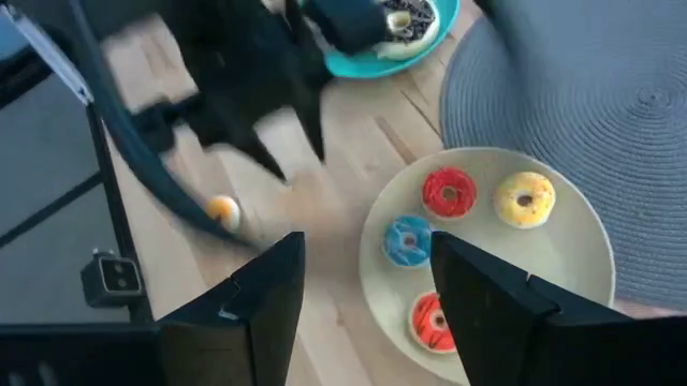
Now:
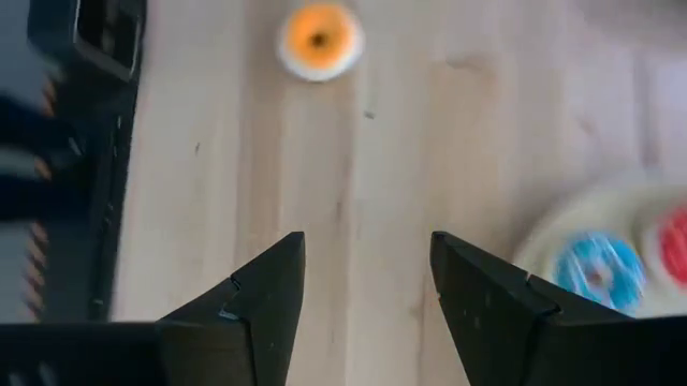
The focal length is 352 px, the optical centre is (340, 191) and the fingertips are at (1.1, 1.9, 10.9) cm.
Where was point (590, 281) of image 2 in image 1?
[407, 243]
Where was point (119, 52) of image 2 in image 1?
[130, 286]
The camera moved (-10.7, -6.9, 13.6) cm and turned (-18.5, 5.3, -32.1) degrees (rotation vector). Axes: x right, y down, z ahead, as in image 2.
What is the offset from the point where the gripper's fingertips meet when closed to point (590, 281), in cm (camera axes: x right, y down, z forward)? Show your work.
Same point in image 1: (407, 243)
Lens distortion: small
Without the rotation = (407, 243) rotated by (18.5, -5.3, 32.1) degrees = (369, 153)
Disparity in x = 369 - 590 = -221 px
Pixels from centre = 369 - 340 = 29 px
Depth = (focal length * move right - pixels from centre * move ahead) / disparity = (352 * (-10.7) - 29 * 13.6) / (-221) = (-3766.4 - 394.4) / (-221) = -4160.8 / (-221) = 18.8 cm
Right of the camera ~ 13.6 cm
Down from the camera ~ 4.9 cm
From the fingertips = (right, down, depth) - fingertips = (13.6, 4.9, 18.8) - (1.1, 1.9, 10.9) = (12.5, 3.0, 7.9) cm
If I closed now, would that point be between the fingertips? no
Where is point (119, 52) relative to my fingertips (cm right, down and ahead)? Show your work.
Same point in image 1: (130, 286)
Lens distortion: small, but the parallax is too slight for a reliable depth
Estimated depth ~ 21.1 cm
Right of the camera ~ -13.5 cm
Down from the camera ~ -8.5 cm
From the fingertips = (right, down, depth) - fingertips = (-13.5, -8.5, 21.1) - (1.1, 1.9, 10.9) = (-14.6, -10.4, 10.2) cm
If I closed now, would that point be between the fingertips? no
